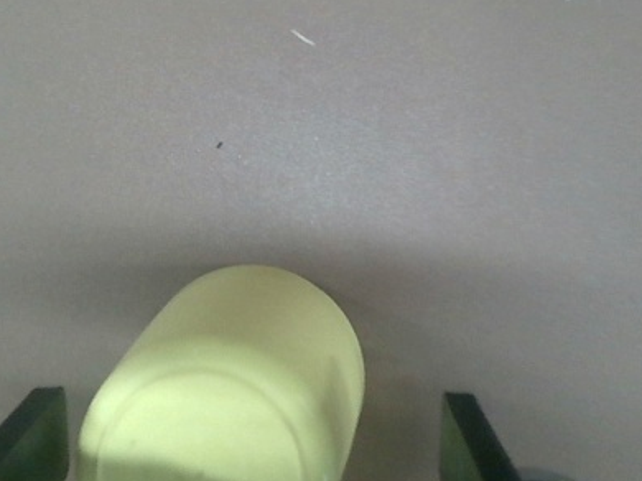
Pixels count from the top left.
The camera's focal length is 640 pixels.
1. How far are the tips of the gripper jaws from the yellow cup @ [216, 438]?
0.036 m.
